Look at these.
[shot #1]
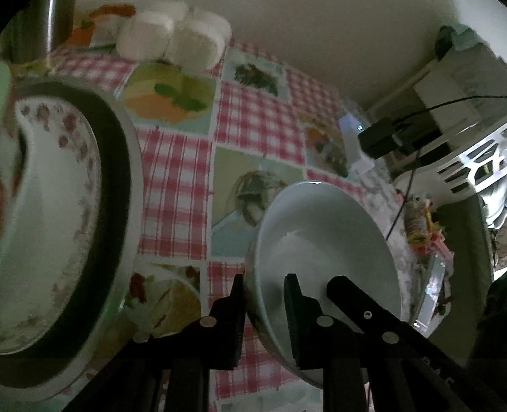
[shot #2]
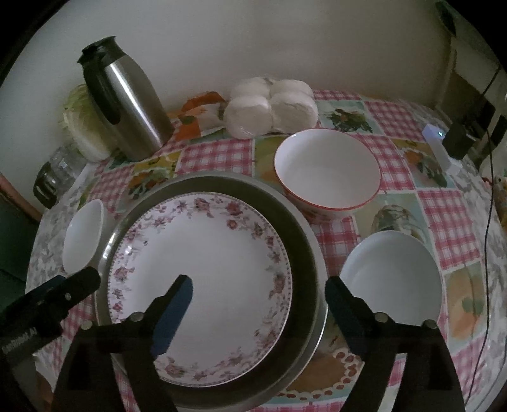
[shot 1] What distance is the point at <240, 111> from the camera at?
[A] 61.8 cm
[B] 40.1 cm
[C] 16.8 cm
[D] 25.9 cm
[D] 25.9 cm
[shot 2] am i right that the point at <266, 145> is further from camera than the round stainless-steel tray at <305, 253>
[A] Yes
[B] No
[A] Yes
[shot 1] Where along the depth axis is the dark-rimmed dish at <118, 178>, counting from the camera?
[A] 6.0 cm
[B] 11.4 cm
[B] 11.4 cm
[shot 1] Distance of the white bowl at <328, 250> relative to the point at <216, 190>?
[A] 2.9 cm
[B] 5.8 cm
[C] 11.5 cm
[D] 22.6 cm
[C] 11.5 cm
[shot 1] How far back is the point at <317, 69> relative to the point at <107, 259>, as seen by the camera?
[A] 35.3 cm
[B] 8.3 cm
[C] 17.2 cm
[A] 35.3 cm
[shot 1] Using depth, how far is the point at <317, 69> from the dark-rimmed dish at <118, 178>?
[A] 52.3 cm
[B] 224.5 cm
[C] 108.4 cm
[A] 52.3 cm
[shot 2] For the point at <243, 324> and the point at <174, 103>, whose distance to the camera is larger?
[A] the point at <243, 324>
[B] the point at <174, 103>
[B] the point at <174, 103>
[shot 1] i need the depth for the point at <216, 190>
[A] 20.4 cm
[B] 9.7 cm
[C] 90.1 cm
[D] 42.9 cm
[A] 20.4 cm
